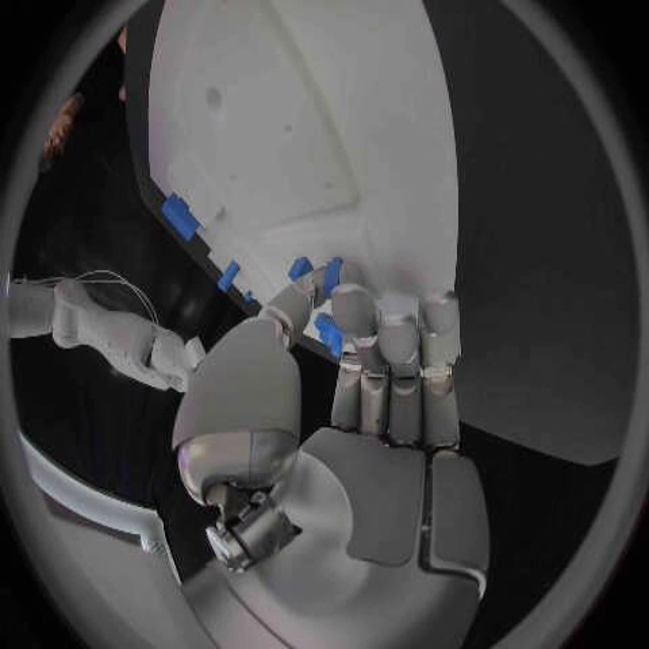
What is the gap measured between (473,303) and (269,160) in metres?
0.149

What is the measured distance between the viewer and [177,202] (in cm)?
18.3

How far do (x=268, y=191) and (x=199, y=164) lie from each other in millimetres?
90

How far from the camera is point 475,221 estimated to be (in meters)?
0.065

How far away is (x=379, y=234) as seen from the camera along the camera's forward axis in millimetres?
102

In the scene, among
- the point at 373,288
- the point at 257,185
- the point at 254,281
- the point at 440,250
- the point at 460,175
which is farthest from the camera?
the point at 254,281

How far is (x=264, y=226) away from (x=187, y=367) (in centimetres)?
29.9

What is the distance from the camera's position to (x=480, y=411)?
8.18 inches

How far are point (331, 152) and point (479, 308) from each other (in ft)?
0.395

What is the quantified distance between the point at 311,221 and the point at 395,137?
74 mm

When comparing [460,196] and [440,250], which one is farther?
[440,250]

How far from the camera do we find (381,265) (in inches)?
4.72

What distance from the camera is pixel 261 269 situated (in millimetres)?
235

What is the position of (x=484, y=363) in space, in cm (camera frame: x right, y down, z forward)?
(14.9, 2.9, 13.3)

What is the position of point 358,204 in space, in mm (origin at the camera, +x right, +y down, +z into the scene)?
(18, -55, 94)

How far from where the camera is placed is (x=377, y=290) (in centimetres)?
13.8

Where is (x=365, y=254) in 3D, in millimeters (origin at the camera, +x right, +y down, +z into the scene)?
(25, -37, 115)

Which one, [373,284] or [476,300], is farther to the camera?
[373,284]

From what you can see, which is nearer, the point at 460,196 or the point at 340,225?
the point at 460,196

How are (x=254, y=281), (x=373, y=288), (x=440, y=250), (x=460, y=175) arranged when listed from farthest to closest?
1. (x=254, y=281)
2. (x=373, y=288)
3. (x=440, y=250)
4. (x=460, y=175)

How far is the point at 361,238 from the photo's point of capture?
107mm

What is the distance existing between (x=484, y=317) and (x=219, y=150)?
0.213m

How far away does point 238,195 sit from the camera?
0.125 m
